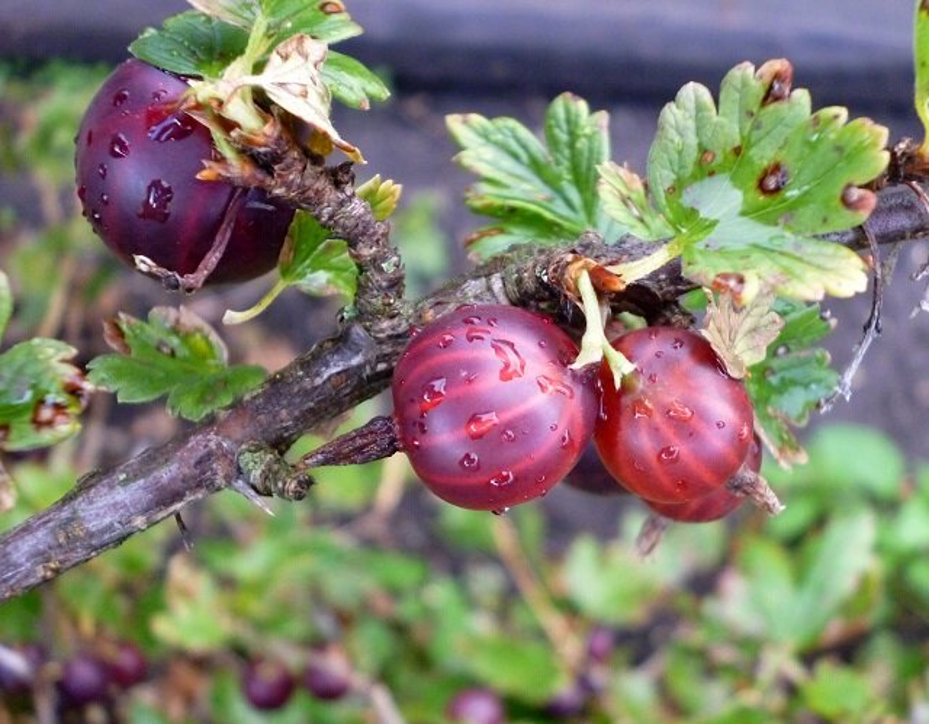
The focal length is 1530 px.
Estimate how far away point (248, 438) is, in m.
0.129
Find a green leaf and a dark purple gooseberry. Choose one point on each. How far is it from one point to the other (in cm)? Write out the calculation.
Green leaf: pixel (758, 183), depth ≈ 12.8 cm
Dark purple gooseberry: pixel (166, 182), depth ≈ 12.8 cm
Gap across the image ≈ 4.9 cm
Depth gap = 12.8 − 12.8 = 0.0 cm
Total distance = √(gap across the image² + depth gap²) = √(4.9² + 0.0²) = 4.9 cm
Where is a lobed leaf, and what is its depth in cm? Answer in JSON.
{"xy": [172, 364], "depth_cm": 14.7}
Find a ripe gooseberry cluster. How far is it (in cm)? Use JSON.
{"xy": [552, 412], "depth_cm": 11.8}
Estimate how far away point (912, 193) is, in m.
0.126
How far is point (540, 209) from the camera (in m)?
0.152
